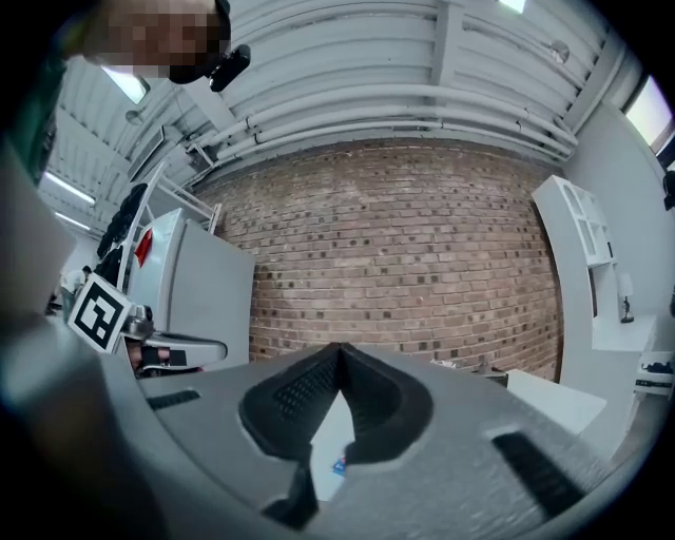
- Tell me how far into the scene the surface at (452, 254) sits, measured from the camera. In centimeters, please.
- Approximately 78.7 cm.
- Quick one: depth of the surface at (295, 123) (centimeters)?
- Approximately 96.8 cm.
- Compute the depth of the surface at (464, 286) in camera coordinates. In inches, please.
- Approximately 28.8 in.
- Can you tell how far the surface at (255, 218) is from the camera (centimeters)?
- Approximately 111.4 cm.
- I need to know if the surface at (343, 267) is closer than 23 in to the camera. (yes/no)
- No.
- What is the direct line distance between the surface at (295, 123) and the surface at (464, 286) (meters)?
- Approximately 1.595 m.
